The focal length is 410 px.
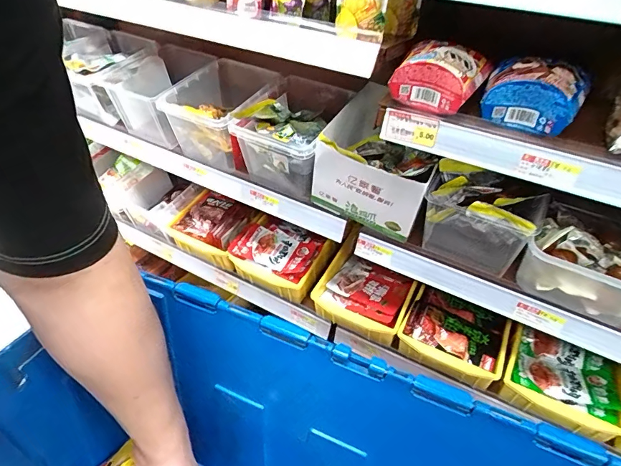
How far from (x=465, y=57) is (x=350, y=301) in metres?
0.467

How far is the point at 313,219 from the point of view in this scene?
715 mm

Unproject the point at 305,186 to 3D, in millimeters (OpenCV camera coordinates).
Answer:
(-9, -80, 695)

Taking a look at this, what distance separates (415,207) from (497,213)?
0.355 ft

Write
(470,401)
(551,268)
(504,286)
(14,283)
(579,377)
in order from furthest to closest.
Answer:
(579,377), (504,286), (551,268), (470,401), (14,283)

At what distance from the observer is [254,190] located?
0.745 metres

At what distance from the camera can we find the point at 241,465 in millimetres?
516

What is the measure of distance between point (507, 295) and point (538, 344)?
9.08 inches

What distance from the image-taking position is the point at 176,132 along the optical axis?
30.62 inches

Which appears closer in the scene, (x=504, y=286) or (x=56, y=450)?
(x=56, y=450)

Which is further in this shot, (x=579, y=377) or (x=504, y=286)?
(x=579, y=377)

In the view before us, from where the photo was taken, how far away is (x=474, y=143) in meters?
0.534

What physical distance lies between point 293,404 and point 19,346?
0.868 ft

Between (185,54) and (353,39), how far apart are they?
45.9 centimetres

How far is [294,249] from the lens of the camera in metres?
0.855

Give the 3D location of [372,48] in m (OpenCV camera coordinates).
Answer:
(0.082, -0.243, 0.534)

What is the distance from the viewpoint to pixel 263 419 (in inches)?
17.94

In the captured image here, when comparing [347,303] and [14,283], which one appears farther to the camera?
[347,303]

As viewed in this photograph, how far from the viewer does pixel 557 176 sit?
498 mm

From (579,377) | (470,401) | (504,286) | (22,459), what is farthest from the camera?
(579,377)

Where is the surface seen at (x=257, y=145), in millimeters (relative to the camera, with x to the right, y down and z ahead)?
(-88, -144, 669)

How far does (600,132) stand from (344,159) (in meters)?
0.329

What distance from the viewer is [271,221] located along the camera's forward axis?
0.920 m
